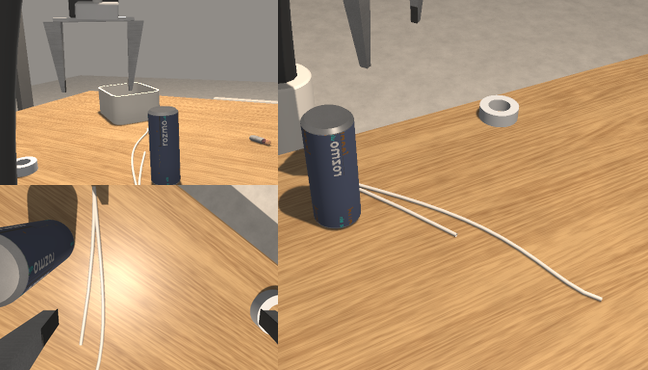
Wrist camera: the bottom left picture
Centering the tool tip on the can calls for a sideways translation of 9.6cm left.
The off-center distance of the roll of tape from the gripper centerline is 15.5cm right.
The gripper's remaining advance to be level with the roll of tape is 15.6cm.
